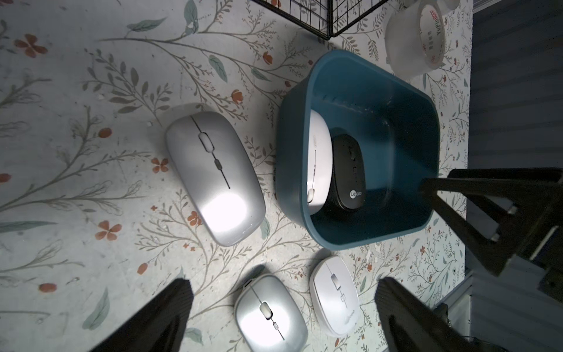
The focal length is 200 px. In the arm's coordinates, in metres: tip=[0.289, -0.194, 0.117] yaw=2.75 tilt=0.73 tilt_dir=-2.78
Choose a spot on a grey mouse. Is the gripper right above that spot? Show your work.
Grey mouse: at (206, 149)
Going straight down, the gripper lands at: (224, 239)
Error right in the picture: about -0.017 m
Error up in the picture: about 0.070 m
Picture right, in the arm's axes = (cos(yaw), sin(yaw)) = (cos(2.75), sin(2.75)) = (-0.924, 0.382)
Picture up, in the arm's axes = (-sin(yaw), cos(yaw)) = (-0.382, -0.924)
Move = error right * picture right + error up * picture up = -0.017 * (-0.924, 0.382) + 0.070 * (-0.382, -0.924) = (-0.011, -0.071) m
Goal = tip + move = (0.289, -0.194) + (-0.011, -0.071) = (0.278, -0.265) m
Distance to move = sqrt((-0.011)^2 + (-0.071)^2) = 0.072 m
Lined up (within 0.02 m)? 0.072 >= 0.02, so no
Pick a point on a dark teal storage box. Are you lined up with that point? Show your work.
Dark teal storage box: at (368, 105)
Going straight down, the gripper lands at: (224, 239)
Error right in the picture: about 0.195 m
Error up in the picture: about 0.139 m
Picture right, in the arm's axes = (cos(yaw), sin(yaw)) = (cos(2.75), sin(2.75)) = (-0.924, 0.382)
Picture up, in the arm's axes = (-sin(yaw), cos(yaw)) = (-0.382, -0.924)
Move = error right * picture right + error up * picture up = 0.195 * (-0.924, 0.382) + 0.139 * (-0.382, -0.924) = (-0.233, -0.054) m
Goal = tip + move = (0.289, -0.194) + (-0.233, -0.054) = (0.056, -0.248) m
Distance to move = sqrt((-0.233)^2 + (-0.054)^2) = 0.239 m
Lined up (within 0.02 m)? 0.239 >= 0.02, so no
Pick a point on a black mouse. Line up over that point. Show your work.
Black mouse: at (347, 192)
Going straight down, the gripper lands at: (224, 239)
Error right in the picture: about 0.136 m
Error up in the picture: about 0.032 m
Picture right, in the arm's axes = (cos(yaw), sin(yaw)) = (cos(2.75), sin(2.75)) = (-0.924, 0.382)
Picture up, in the arm's axes = (-sin(yaw), cos(yaw)) = (-0.382, -0.924)
Move = error right * picture right + error up * picture up = 0.136 * (-0.924, 0.382) + 0.032 * (-0.382, -0.924) = (-0.138, 0.022) m
Goal = tip + move = (0.289, -0.194) + (-0.138, 0.022) = (0.151, -0.172) m
Distance to move = sqrt((-0.138)^2 + 0.022^2) = 0.140 m
Lined up before the move (within 0.02 m)? 0.140 >= 0.02, so no
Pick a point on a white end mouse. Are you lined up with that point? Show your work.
White end mouse: at (331, 282)
Going straight down, the gripper lands at: (224, 239)
Error right in the picture: about 0.125 m
Error up in the picture: about -0.069 m
Picture right, in the arm's axes = (cos(yaw), sin(yaw)) = (cos(2.75), sin(2.75)) = (-0.924, 0.382)
Picture up, in the arm's axes = (-sin(yaw), cos(yaw)) = (-0.382, -0.924)
Move = error right * picture right + error up * picture up = 0.125 * (-0.924, 0.382) + (-0.069) * (-0.382, -0.924) = (-0.089, 0.112) m
Goal = tip + move = (0.289, -0.194) + (-0.089, 0.112) = (0.200, -0.082) m
Distance to move = sqrt((-0.089)^2 + 0.112^2) = 0.143 m
Lined up (within 0.02 m)? 0.143 >= 0.02, so no
